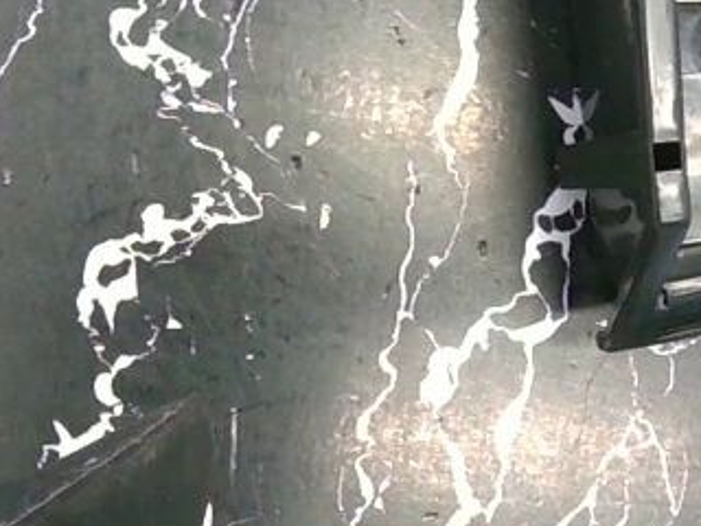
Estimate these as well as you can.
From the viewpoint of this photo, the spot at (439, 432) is 11.0 inches away.
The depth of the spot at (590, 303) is 11.0 inches.
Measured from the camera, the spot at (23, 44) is 10.4 inches away.
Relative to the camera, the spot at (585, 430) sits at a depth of 11.1 inches.
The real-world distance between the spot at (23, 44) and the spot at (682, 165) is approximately 7.4 inches.
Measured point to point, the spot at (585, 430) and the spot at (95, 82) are 7.4 inches apart.
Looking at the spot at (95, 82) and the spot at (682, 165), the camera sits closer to the spot at (682, 165).
